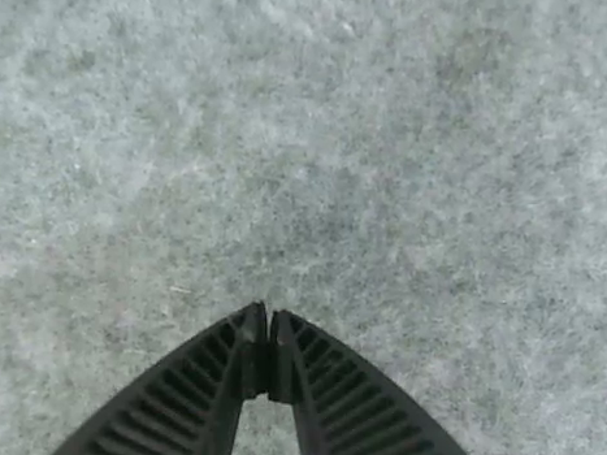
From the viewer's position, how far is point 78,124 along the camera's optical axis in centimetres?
13.9

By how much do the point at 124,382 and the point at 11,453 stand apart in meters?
0.030

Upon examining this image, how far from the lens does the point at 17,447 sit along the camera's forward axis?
0.452 ft

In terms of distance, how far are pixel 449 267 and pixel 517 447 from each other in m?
0.051

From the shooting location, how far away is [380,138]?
0.485 feet

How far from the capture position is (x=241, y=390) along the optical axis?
116 millimetres

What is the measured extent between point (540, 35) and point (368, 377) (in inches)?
4.00

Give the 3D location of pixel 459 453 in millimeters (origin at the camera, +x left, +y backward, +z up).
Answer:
(-23, -88, -33)

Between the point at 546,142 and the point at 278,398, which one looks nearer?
the point at 278,398

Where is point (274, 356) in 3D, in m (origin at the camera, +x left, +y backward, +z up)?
(0.006, -0.120, -0.026)

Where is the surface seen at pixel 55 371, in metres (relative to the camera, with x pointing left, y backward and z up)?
(0.058, -0.138, -0.034)

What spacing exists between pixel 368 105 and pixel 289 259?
0.141 ft

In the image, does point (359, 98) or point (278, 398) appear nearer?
point (278, 398)

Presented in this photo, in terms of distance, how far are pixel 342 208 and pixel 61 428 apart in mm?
85

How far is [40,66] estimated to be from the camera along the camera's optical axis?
137 millimetres

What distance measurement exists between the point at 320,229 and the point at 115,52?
65mm

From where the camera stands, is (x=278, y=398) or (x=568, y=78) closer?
(x=278, y=398)

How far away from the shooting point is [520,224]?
154mm

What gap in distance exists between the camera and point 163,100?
14.1 cm

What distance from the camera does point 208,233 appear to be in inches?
5.62

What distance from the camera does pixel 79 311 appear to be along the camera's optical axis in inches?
5.47
